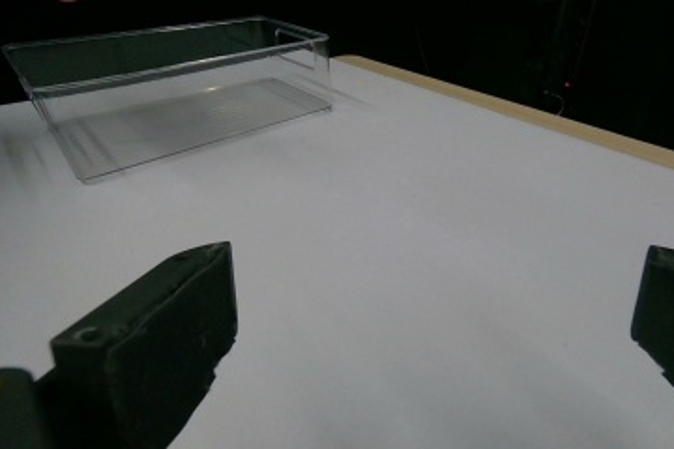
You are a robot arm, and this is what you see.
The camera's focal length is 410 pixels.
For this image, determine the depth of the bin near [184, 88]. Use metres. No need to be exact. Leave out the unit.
0.35

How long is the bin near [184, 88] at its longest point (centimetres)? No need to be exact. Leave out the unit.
25

